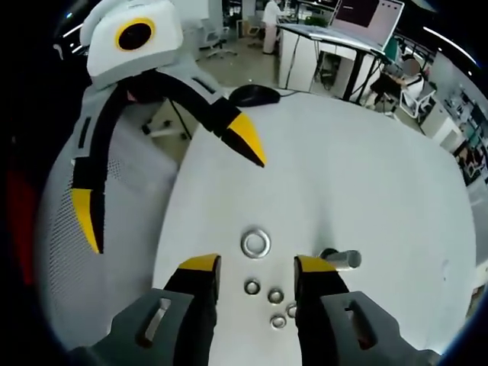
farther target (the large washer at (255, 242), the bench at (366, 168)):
The bench
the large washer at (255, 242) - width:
3.5cm
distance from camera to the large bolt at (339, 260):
12.4cm
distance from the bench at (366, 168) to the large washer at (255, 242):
22.9cm
